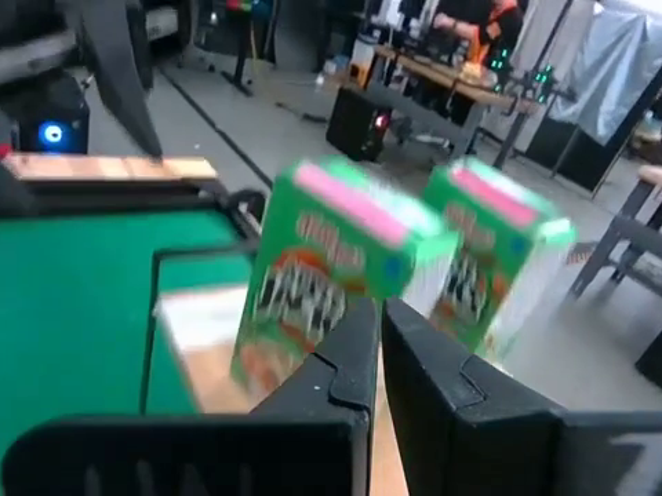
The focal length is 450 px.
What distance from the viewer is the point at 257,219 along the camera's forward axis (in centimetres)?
70.6

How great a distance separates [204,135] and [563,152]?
3.575 m

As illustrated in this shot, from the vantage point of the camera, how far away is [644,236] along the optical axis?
8.257 ft

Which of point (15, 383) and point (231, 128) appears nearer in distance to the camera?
point (15, 383)

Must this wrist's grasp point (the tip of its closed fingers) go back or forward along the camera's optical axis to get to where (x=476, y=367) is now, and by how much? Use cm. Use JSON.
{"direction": "back", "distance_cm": 3.9}

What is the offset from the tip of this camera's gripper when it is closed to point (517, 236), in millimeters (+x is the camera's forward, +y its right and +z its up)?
(98, 74, 23)

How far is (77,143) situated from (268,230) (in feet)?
6.665

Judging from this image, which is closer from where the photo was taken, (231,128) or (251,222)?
(251,222)

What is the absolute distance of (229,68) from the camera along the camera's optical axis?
189.26 inches

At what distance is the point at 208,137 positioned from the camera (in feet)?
10.837

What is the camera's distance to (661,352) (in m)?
2.071

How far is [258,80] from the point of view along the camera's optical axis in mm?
4960

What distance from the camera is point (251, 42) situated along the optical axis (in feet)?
15.471

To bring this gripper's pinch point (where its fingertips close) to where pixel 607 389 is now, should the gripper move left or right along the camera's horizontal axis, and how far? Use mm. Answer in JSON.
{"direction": "right", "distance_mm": 1223}

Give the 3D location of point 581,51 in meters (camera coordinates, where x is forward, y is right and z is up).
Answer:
(3.598, 2.071, 1.625)

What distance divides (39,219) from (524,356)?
1977mm

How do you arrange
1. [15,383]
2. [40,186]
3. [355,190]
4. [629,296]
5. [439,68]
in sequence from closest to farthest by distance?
[355,190] → [15,383] → [40,186] → [629,296] → [439,68]

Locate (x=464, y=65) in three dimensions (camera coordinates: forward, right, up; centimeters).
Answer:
(336.5, 101.6, 139.4)

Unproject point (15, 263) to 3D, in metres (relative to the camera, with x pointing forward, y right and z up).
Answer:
(0.474, -0.329, -0.017)

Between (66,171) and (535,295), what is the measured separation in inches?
25.43

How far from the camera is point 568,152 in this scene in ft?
14.839

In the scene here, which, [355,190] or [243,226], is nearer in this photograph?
[355,190]

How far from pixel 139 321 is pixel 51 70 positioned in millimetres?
291

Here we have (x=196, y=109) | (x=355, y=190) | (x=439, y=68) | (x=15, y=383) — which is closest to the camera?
(x=355, y=190)

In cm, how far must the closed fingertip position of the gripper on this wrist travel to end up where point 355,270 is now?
6.1

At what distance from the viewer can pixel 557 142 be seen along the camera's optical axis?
180.10 inches

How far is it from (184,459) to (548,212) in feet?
0.703
